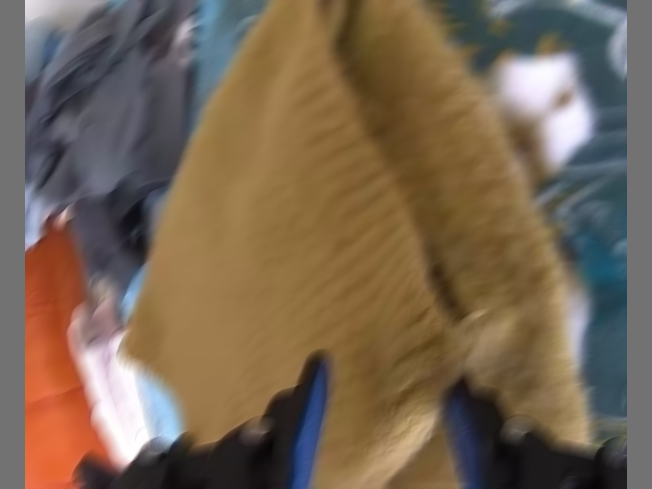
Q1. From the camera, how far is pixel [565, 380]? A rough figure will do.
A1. ~4 inches

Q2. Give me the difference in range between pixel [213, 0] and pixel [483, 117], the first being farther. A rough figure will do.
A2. ~7 inches

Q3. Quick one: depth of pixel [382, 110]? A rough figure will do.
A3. ~5 inches

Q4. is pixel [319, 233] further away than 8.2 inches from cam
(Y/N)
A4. N

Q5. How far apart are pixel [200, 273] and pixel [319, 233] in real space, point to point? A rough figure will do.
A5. ~5 inches

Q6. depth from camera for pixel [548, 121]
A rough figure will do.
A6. ~4 inches

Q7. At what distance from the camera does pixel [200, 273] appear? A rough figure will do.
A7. ~10 inches

